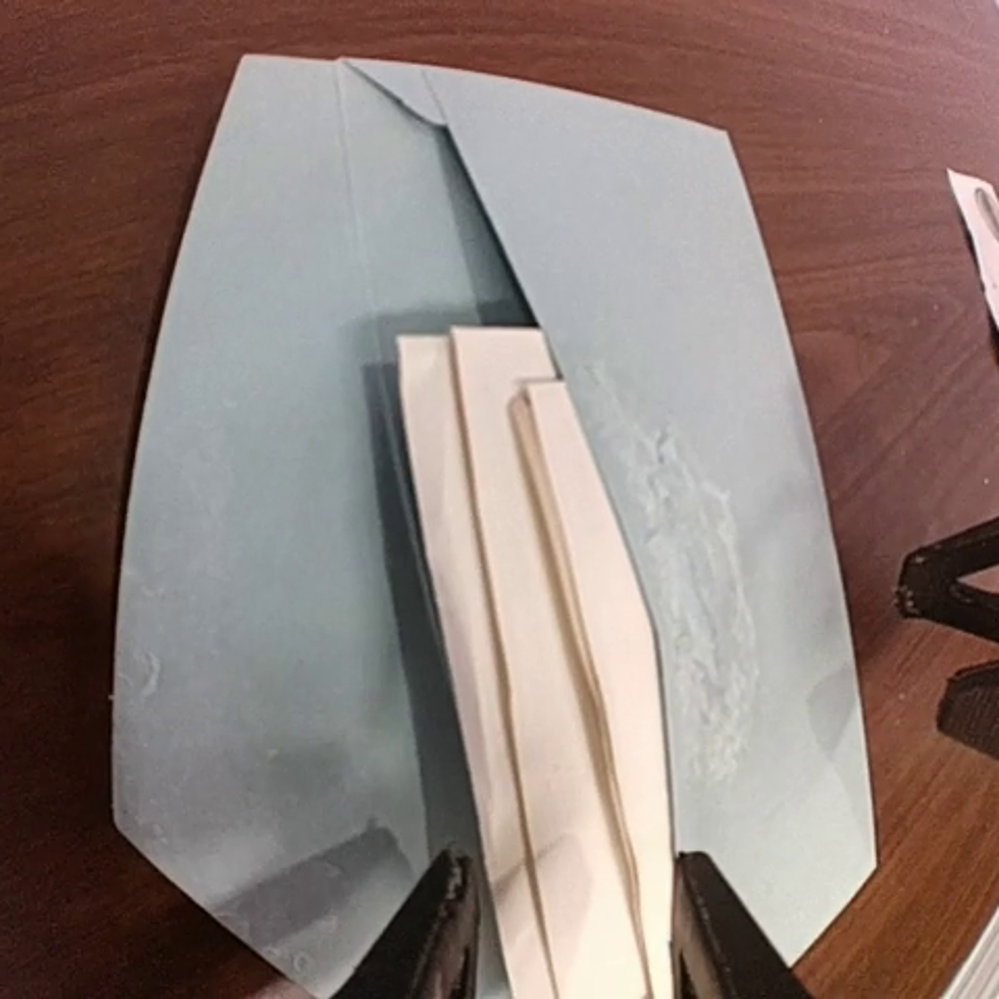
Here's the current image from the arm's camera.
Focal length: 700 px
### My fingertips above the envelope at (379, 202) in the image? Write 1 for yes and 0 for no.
0

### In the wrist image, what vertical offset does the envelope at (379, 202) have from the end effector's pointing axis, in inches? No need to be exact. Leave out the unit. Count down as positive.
-4

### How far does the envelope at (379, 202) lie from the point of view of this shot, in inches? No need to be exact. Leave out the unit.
4

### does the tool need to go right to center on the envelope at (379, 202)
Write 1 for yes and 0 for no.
0

